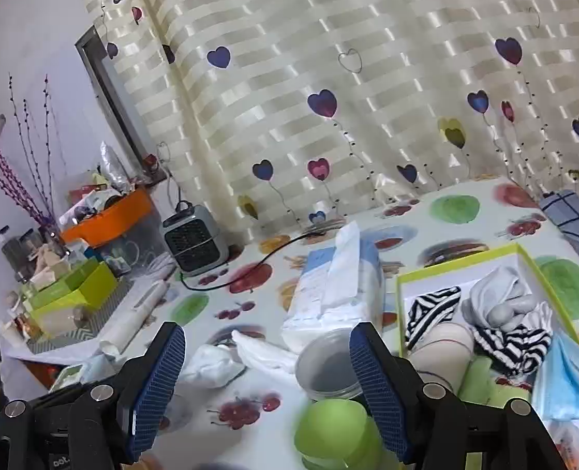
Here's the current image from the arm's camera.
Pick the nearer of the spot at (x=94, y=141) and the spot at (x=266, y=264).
spot at (x=266, y=264)
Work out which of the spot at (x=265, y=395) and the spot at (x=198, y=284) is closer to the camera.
spot at (x=265, y=395)
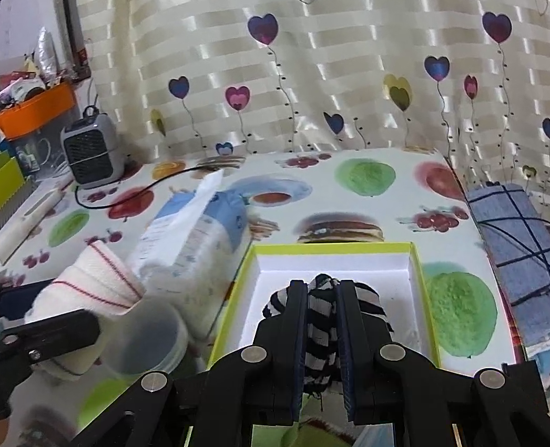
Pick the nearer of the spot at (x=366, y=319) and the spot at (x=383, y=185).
spot at (x=366, y=319)
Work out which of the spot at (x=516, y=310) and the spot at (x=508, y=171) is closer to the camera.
spot at (x=516, y=310)
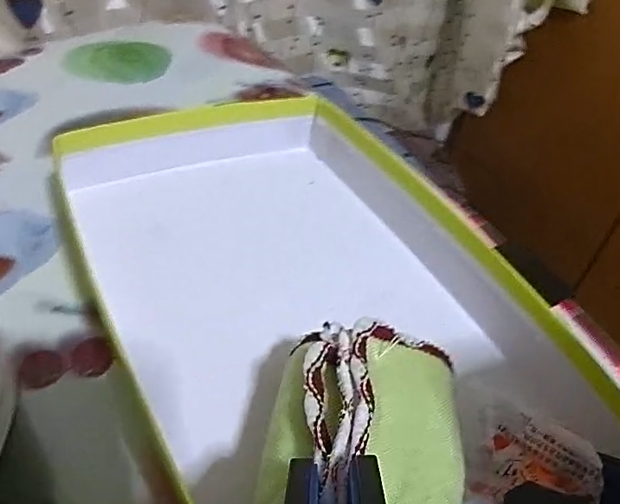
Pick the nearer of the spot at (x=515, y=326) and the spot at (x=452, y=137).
spot at (x=515, y=326)
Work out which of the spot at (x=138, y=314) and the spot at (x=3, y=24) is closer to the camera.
spot at (x=138, y=314)
